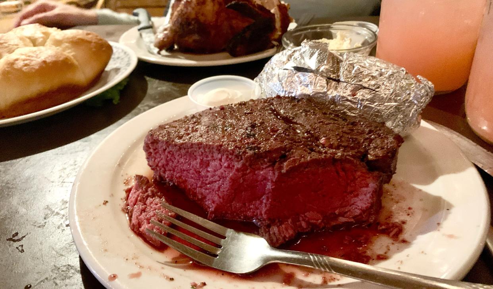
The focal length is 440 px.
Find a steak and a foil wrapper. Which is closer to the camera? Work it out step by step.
Steak: pixel (278, 163), depth ~ 28.5 cm
Foil wrapper: pixel (349, 85), depth ~ 33.5 cm
Depths: 28.5 < 33.5
Closer to the camera: steak
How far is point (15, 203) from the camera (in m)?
0.316
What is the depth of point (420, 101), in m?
0.326
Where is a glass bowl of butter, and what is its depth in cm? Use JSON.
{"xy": [334, 37], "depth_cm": 48.7}
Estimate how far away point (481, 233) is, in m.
0.258
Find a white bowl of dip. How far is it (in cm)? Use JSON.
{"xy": [223, 91], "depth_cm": 40.2}
